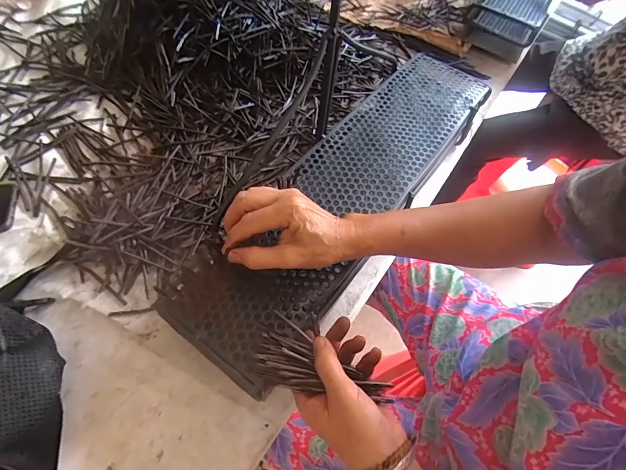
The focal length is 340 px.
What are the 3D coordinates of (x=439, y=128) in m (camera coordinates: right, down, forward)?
(0.193, -0.163, 0.523)

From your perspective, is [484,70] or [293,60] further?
[484,70]

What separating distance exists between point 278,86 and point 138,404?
1.747ft

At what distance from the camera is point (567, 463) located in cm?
22.5

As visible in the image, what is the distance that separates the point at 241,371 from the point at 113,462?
0.162m

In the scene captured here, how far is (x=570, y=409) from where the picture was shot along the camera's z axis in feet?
0.809

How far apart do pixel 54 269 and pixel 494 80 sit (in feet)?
2.916

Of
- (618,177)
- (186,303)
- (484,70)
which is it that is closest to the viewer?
(618,177)

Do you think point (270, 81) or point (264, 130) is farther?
point (270, 81)

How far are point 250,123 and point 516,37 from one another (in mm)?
642

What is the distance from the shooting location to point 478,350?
1.312ft

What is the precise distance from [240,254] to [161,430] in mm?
208

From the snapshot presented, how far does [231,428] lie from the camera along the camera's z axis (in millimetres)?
362

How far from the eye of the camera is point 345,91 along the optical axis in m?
0.651

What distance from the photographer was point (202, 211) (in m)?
0.491

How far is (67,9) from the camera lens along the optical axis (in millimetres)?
688

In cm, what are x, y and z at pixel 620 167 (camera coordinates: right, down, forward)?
(23.6, -5.2, 26.4)

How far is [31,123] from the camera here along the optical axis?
54.6cm

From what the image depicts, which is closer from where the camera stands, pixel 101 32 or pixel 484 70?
pixel 101 32

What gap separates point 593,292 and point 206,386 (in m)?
0.382

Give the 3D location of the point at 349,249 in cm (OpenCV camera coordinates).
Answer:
(3.6, 1.4, 33.3)

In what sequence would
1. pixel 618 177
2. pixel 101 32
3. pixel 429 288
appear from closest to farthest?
pixel 618 177
pixel 429 288
pixel 101 32

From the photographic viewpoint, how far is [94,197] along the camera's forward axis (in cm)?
48.6
